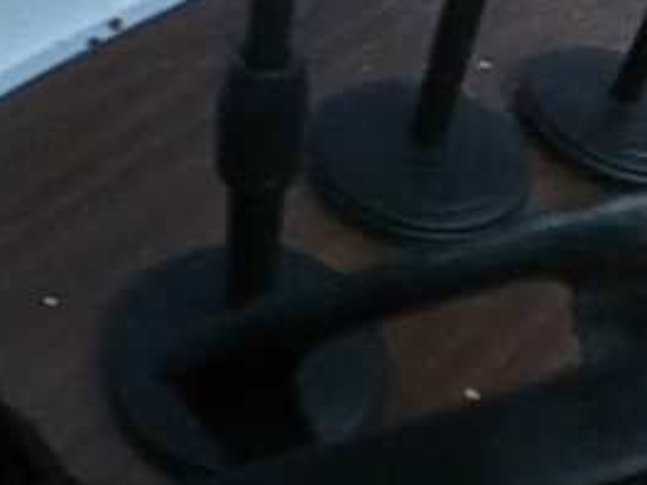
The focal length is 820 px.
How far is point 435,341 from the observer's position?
338 mm

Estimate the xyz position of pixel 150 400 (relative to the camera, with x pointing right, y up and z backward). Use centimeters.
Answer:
(-6.3, -5.7, -29.2)

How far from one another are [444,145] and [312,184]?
0.217 ft

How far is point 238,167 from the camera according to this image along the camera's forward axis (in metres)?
0.225

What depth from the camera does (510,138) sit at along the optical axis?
16.06 inches

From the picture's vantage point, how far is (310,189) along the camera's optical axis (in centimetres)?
39.1

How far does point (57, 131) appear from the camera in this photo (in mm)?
405

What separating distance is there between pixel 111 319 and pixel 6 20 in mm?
214

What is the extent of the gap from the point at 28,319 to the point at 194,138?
0.425 feet

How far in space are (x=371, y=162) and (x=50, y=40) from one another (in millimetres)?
222

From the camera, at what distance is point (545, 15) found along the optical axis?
0.522 metres

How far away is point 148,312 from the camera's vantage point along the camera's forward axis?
0.318 m

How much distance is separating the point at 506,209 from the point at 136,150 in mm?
180

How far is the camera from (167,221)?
371 millimetres

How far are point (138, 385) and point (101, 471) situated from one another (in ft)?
0.114

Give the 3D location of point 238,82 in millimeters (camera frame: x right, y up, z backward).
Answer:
(-21, 41, -207)

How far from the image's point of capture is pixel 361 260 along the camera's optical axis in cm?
36.5

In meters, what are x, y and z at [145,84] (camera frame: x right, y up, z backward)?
(-0.095, 0.086, -0.435)
